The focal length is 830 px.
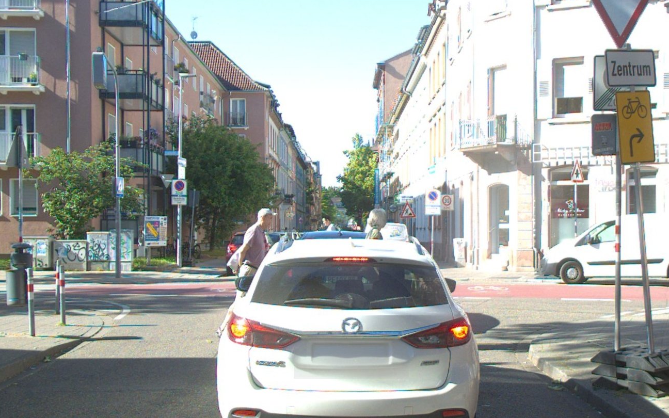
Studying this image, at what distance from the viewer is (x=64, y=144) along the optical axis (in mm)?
33304

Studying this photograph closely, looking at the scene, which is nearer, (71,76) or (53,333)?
(53,333)

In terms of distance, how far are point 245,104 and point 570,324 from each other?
58.1 metres

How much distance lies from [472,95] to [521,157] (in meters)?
4.39

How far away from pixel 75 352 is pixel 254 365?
618 centimetres

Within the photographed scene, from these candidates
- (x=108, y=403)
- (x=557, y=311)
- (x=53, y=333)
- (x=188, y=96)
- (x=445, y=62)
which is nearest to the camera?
(x=108, y=403)

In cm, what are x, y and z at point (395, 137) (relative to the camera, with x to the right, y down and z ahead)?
(577, -651, 7887)

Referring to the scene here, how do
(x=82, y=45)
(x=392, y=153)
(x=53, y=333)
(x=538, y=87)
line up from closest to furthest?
(x=53, y=333) < (x=538, y=87) < (x=82, y=45) < (x=392, y=153)

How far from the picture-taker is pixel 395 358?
5.05 metres

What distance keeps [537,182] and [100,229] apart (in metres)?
17.4

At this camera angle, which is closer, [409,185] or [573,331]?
[573,331]

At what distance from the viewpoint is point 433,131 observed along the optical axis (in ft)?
154

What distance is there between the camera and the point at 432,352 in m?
5.11

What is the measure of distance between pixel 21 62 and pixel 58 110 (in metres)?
2.42

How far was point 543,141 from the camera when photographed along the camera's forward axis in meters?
28.8

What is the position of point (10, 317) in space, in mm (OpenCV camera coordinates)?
(-5319, 1701, 13926)

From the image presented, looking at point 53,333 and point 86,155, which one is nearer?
point 53,333

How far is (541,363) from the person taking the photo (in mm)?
9720

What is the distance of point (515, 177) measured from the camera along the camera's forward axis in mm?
29207

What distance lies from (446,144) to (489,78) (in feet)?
31.2

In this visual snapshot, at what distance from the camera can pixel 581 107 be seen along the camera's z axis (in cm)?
3397

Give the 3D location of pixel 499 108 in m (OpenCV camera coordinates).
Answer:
(6.01, -3.49, 30.25)

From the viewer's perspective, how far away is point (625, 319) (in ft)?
44.5
